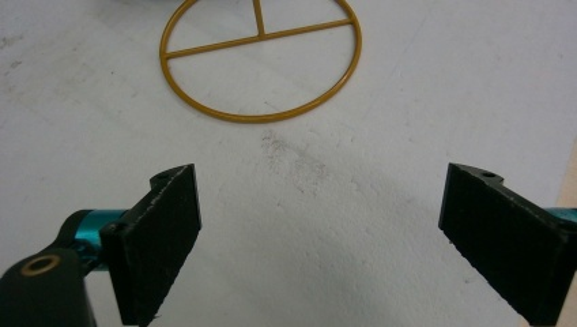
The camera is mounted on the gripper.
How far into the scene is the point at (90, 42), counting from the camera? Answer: 24.4 centimetres
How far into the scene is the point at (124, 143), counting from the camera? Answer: 20.0 centimetres
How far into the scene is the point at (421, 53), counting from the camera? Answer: 22.3 centimetres
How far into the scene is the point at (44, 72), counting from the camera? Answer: 23.2 centimetres
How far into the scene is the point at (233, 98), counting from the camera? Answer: 21.2 centimetres
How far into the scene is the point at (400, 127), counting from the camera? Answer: 19.6 centimetres
